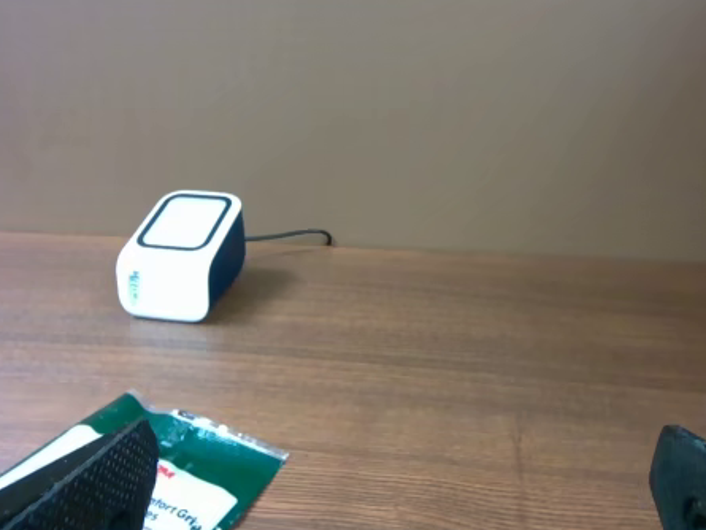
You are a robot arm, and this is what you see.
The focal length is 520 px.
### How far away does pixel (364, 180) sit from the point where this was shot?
approximately 0.61 meters

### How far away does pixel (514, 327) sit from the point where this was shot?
approximately 0.47 meters

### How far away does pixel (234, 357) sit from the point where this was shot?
approximately 0.44 meters

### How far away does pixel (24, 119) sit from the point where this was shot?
approximately 0.63 meters

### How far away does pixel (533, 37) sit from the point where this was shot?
approximately 0.51 meters

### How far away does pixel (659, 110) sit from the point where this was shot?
approximately 0.52 meters

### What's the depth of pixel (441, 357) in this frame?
approximately 0.43 meters

